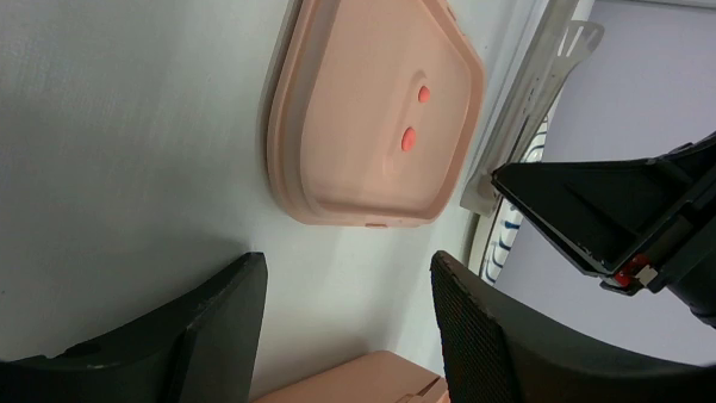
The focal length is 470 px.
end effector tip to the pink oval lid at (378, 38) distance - 0.084m
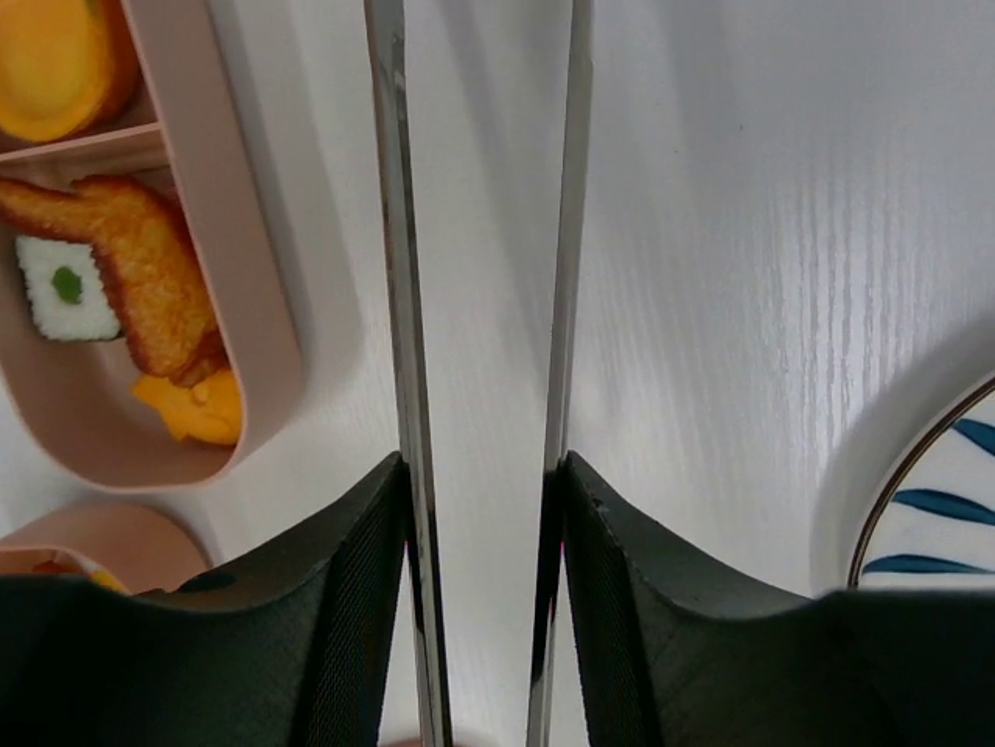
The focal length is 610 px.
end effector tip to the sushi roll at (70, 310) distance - 0.178m
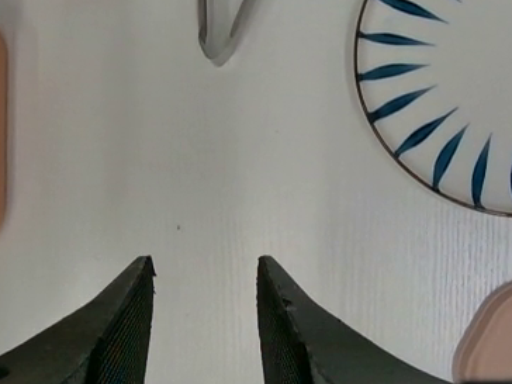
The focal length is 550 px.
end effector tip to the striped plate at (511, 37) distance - 0.294m
